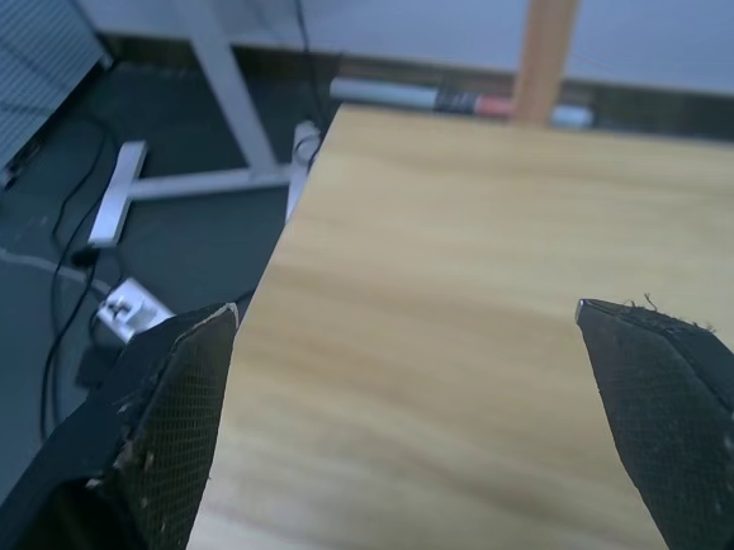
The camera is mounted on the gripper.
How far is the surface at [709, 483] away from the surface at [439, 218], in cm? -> ~17 cm
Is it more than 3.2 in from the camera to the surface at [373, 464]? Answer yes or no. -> Yes
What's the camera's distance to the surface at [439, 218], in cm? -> Estimated at 23 cm.
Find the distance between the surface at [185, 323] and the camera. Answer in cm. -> Roughly 8 cm from the viewpoint.
